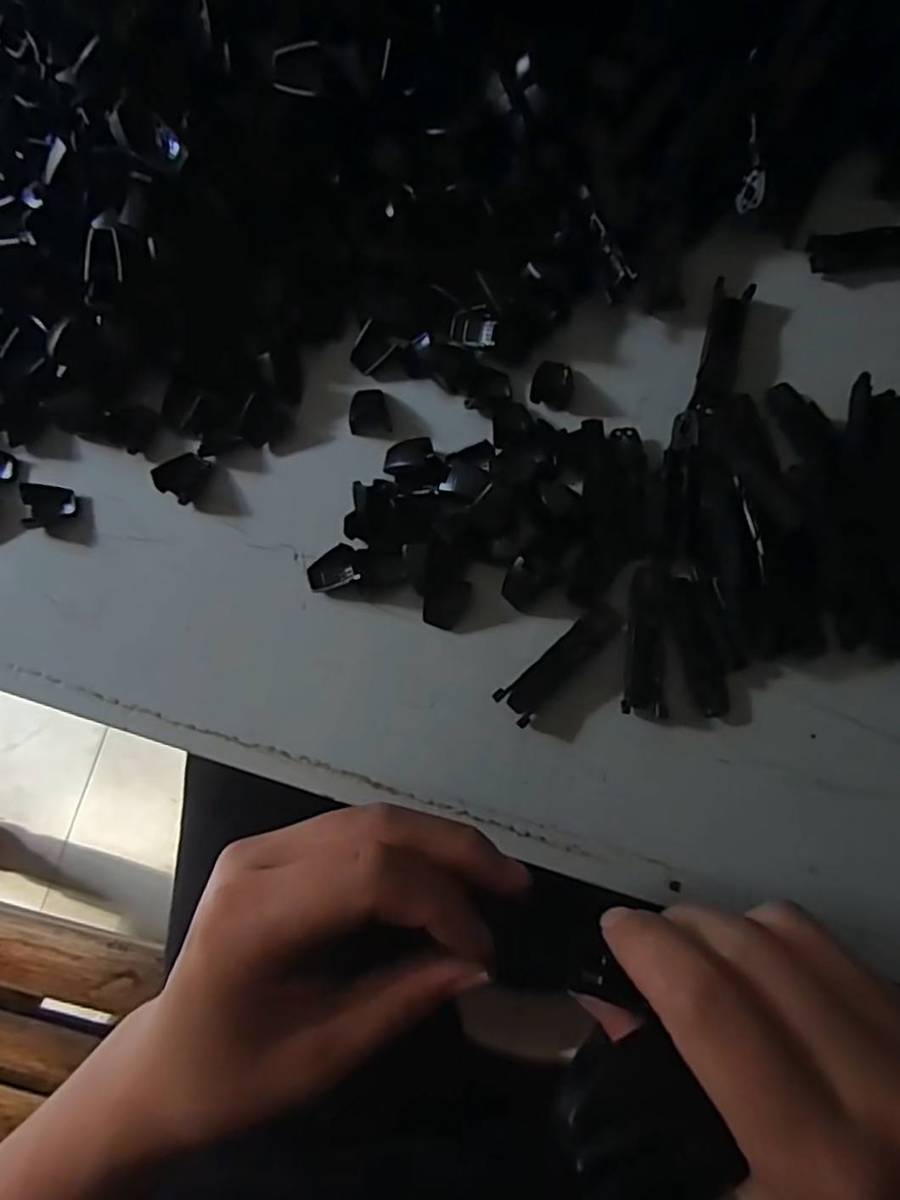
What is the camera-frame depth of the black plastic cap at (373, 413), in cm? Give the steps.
Opposite edges: (370, 389), (370, 437)
Real size across the line of sight ≈ 2.3 cm
Apparent size = 437 − 389 = 48 px
Focal length ≈ 660 px
Distance from the camera = focal length × real size ÷ apparent size = 660 × 2.3 ÷ 48 = 31.6 cm
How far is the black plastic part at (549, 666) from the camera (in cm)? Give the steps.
Opposite edges: (511, 710), (614, 610)
Real size across the line of sight ≈ 6.2 cm
Apparent size = √((614 − 511)² + (710 − 610)²) = 144 px
Distance from the camera = focal length × real size ÷ apparent size = 660 × 6.2 ÷ 144 = 28.4 cm
